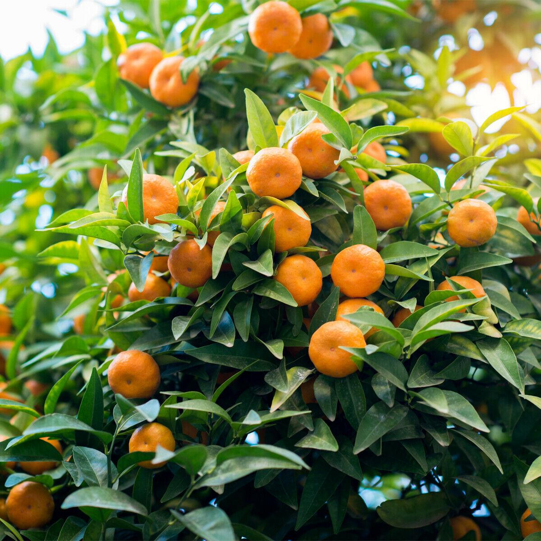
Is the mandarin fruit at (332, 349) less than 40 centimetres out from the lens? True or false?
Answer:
False.
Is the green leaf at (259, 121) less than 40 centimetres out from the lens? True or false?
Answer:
False.
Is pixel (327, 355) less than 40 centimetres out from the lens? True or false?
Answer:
False.
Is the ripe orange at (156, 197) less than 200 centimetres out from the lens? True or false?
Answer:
True.
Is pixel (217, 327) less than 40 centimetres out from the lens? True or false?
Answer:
False.
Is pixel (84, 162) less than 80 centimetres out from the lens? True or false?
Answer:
False.
